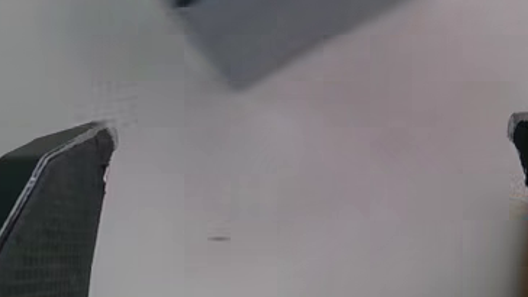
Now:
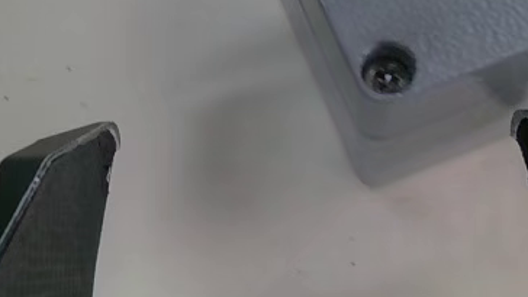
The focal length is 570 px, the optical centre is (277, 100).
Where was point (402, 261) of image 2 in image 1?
[217, 140]
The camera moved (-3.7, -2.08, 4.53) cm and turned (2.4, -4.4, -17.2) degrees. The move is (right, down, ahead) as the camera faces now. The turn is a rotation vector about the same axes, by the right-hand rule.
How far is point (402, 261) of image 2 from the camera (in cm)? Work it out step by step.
In image 1: (217, 140)
Lens distortion: small
Without the rotation = (217, 140) rotated by (-2.4, 4.4, 17.2) degrees = (248, 150)
Shift in x = 248 − 402 = -154 px
Pixels from centre = 248 − 277 = -29 px
Depth = (focal length × move right − pixels from centre × move ahead) ÷ shift = (570 × (-3.7) − (-29) × 4.53) ÷ (-154) = (-2109 − (-131.37)) ÷ (-154) = -1977.63 ÷ (-154) = 12.8 cm
